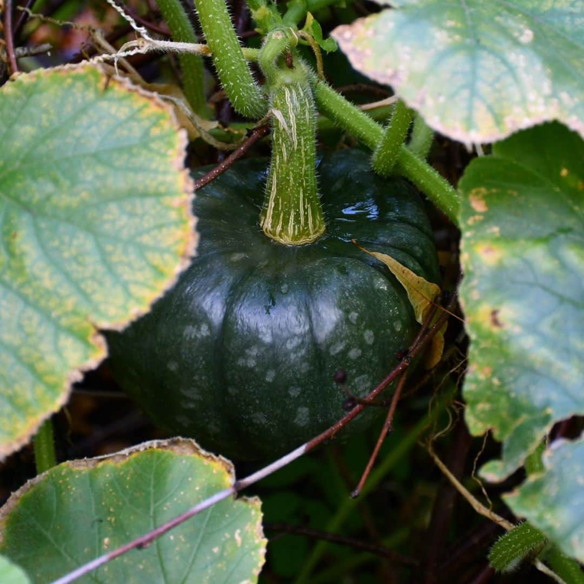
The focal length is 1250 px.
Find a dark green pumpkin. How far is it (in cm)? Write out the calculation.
Location: (278, 313)
Edges: (159, 423), (413, 190)
Span in pixels = sqrt((413 - 159)**2 + (423 - 190)**2) = 345 px
Real span ~ 17.4 cm
Depth = focal length * real span / span in pixels = 1250 * 17.4 / 345 = 63.0 cm
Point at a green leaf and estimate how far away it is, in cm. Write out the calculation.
Location: (318, 34)
Edges: (306, 14), (333, 51)
Span in pixels = sqrt((333 - 306)**2 + (51 - 14)**2) = 46 px
Real span ~ 2.4 cm
Depth = focal length * real span / span in pixels = 1250 * 2.4 / 46 = 65.2 cm
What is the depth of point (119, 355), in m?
0.642
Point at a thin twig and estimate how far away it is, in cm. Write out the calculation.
Location: (342, 541)
Edges: (264, 524), (416, 562)
Span in pixels = sqrt((416 - 264)**2 + (562 - 524)**2) = 157 px
Real span ~ 9.4 cm
Depth = focal length * real span / span in pixels = 1250 * 9.4 / 157 = 74.8 cm
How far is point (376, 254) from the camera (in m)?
0.637
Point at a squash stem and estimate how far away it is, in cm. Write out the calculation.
Location: (293, 163)
Edges: (293, 243), (297, 63)
Span in pixels = sqrt((297 - 293)**2 + (243 - 63)**2) = 180 px
Real span ~ 9.4 cm
Depth = focal length * real span / span in pixels = 1250 * 9.4 / 180 = 65.3 cm
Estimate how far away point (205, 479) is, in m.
0.576
